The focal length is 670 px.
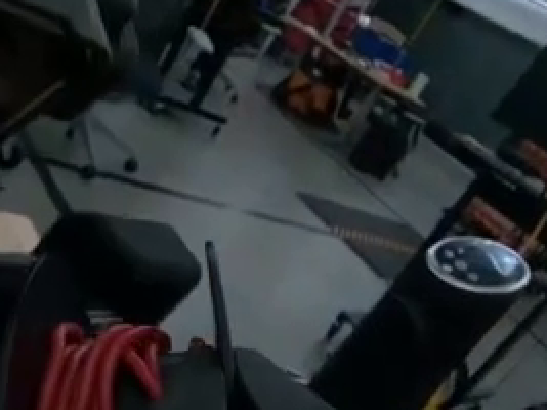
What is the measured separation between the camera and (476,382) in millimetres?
2680

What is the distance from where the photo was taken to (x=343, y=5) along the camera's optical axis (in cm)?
567.2

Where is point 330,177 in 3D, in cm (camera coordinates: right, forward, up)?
(41.7, 533.3, 20.3)

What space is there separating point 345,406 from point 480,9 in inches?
200.39

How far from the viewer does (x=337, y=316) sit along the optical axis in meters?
3.201

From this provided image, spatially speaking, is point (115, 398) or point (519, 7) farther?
point (519, 7)

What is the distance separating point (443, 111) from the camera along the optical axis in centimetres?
559.7

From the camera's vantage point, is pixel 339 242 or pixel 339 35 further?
pixel 339 35

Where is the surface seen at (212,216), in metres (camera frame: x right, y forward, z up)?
(-0.321, 3.398, -0.060)

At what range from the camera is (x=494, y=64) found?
543.3 cm

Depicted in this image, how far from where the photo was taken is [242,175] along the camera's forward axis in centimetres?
426.3

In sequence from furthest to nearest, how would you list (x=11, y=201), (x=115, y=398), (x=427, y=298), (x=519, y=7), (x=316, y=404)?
(x=519, y=7), (x=11, y=201), (x=427, y=298), (x=115, y=398), (x=316, y=404)

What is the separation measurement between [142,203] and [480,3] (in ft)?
11.791

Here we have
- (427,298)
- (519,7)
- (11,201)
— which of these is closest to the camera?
(427,298)

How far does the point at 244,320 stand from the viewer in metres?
2.656

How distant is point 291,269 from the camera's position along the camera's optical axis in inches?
133.69

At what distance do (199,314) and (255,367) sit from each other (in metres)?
2.748

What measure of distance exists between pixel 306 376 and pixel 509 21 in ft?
12.552

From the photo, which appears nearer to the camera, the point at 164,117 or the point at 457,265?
the point at 457,265

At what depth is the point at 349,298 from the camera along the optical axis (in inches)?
138.31

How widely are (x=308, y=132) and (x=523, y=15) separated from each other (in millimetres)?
1773

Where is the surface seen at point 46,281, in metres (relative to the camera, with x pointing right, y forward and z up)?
(-0.046, 0.129, -0.015)

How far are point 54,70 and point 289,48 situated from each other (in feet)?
19.249
